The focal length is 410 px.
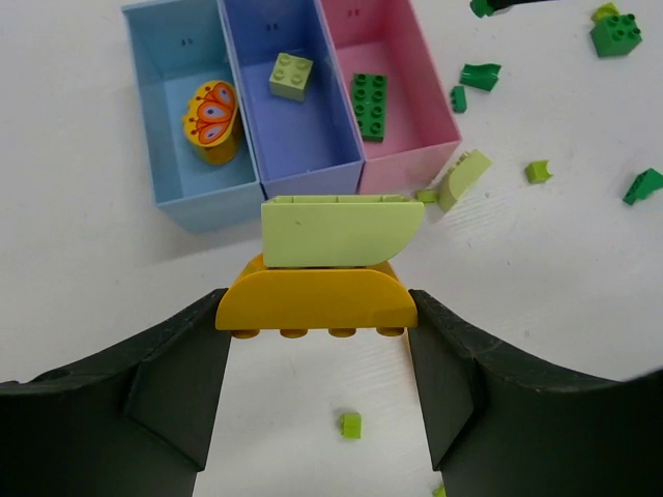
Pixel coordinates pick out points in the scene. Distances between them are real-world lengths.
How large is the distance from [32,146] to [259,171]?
0.232m

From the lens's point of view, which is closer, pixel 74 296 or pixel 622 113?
pixel 74 296

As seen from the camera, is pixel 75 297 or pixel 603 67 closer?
pixel 75 297

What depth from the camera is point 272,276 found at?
121 millimetres

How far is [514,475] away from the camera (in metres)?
0.066

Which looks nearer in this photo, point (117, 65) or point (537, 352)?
point (537, 352)

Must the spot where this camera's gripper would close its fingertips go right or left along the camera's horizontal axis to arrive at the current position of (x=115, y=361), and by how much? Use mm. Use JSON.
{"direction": "left", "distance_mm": 39}

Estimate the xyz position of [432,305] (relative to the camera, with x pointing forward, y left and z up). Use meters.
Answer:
(0.122, -0.030, -0.016)

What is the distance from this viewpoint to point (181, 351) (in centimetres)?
9.8

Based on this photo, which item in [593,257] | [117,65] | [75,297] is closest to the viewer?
[75,297]

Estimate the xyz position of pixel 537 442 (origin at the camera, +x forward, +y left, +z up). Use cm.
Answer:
(5.6, -2.8, -2.6)

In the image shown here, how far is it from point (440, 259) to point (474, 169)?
8.0 centimetres

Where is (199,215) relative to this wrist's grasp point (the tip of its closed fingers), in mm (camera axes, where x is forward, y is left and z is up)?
(158, 97, 45)

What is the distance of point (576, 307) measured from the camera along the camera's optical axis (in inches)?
13.43

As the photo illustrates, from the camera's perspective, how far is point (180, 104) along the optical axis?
36.8 cm

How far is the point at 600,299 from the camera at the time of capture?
1.127 feet

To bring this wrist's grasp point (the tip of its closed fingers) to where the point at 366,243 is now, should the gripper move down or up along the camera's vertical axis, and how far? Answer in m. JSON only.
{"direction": "up", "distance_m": 0.019}

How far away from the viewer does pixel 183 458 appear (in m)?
0.100

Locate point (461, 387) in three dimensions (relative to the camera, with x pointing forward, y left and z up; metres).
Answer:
(0.085, -0.027, -0.028)

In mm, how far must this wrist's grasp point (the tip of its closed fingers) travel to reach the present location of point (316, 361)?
187

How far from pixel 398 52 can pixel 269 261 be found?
1.041ft

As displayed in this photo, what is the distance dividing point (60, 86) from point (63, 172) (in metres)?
0.087

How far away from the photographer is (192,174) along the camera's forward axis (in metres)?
0.352

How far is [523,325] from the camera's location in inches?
13.23

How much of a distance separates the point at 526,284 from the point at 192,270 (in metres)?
0.283

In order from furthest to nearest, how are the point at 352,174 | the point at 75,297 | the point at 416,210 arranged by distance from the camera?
the point at 75,297 → the point at 352,174 → the point at 416,210

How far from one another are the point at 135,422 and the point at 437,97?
305 mm
